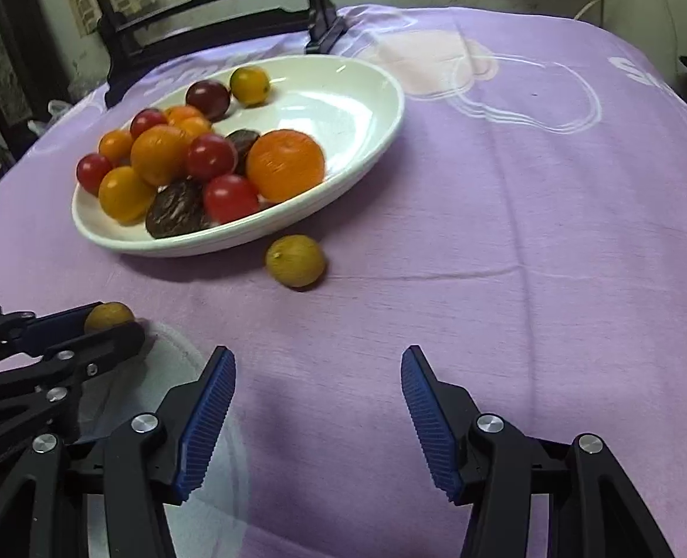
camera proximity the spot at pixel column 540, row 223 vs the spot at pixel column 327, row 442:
the spot at pixel column 327, row 442
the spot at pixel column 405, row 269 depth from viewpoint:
17.3 centimetres
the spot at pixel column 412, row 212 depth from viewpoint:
19.5 centimetres
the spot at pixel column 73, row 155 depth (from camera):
32.8 centimetres
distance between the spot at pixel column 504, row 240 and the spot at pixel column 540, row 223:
2.6 centimetres
